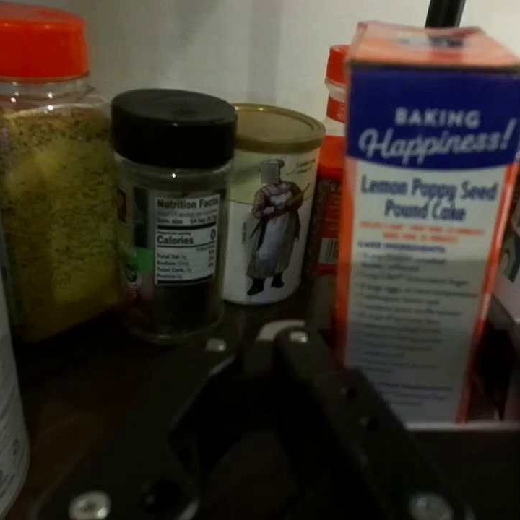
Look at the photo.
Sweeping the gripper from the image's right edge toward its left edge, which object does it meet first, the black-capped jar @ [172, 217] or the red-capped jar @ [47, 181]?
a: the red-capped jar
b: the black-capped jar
b
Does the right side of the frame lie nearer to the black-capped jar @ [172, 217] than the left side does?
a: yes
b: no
b
